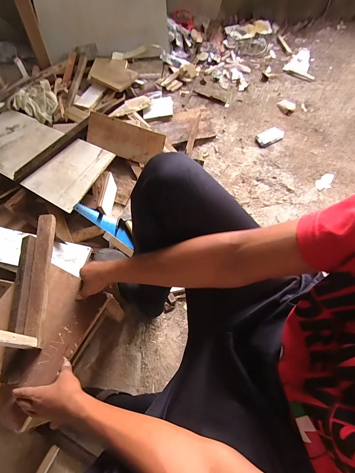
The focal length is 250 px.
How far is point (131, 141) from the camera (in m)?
0.919
